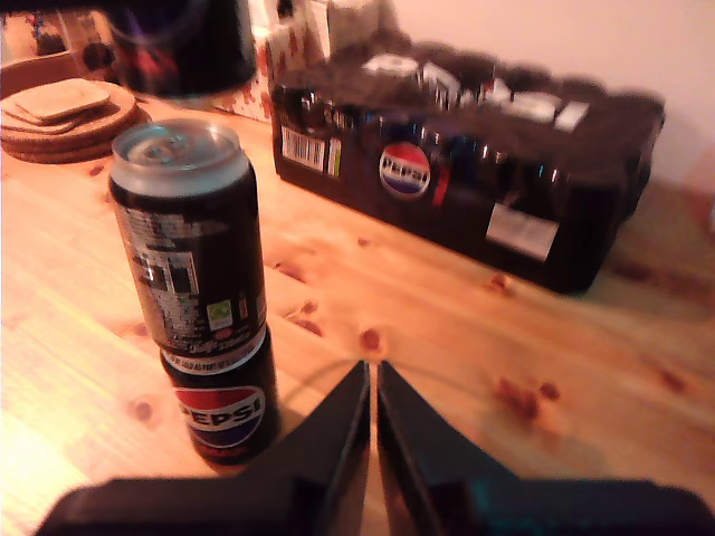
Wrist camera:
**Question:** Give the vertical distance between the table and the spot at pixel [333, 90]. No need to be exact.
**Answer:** ~12 cm.

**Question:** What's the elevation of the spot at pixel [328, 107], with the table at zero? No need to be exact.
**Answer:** ~11 cm.

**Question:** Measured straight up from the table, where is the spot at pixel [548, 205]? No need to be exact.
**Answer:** ~9 cm.

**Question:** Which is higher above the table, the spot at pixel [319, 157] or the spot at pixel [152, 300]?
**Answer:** The spot at pixel [152, 300].

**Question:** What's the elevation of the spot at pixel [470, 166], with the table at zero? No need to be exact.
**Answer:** ~10 cm.

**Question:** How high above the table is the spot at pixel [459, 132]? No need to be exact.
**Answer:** ~12 cm.

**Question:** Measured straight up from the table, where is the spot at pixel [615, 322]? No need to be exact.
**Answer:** ~0 cm.

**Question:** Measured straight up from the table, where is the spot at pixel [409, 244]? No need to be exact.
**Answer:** ~0 cm.

